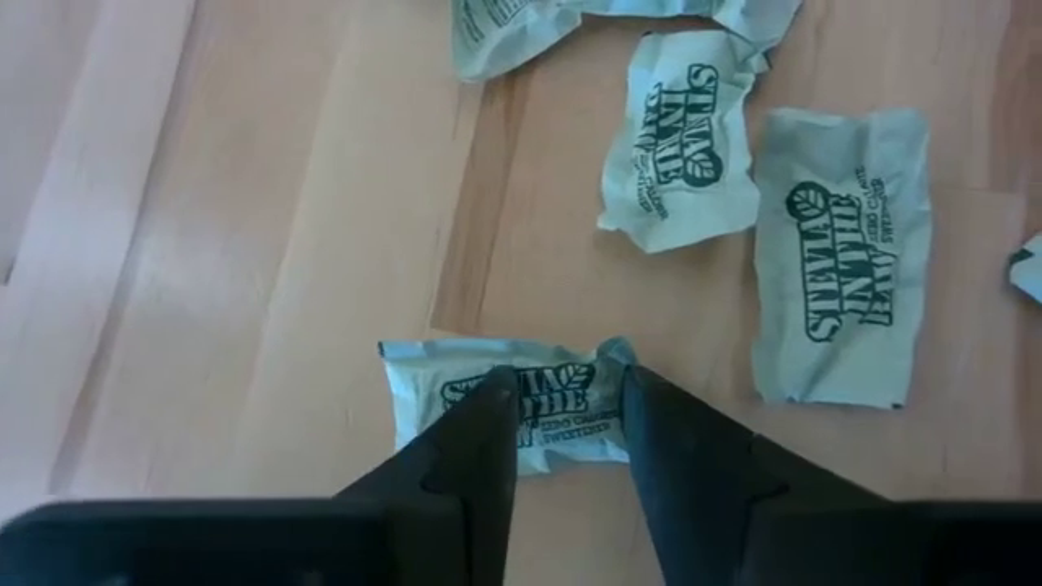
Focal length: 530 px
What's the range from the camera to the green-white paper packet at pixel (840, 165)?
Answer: 10.2 centimeters
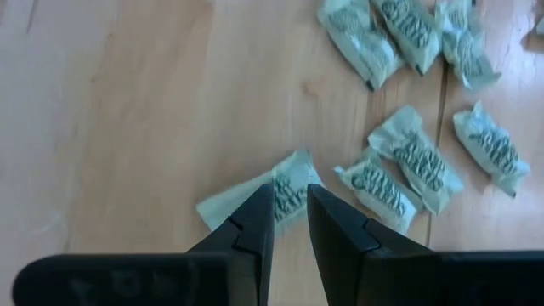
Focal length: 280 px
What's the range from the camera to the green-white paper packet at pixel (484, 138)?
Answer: 15.0 centimeters
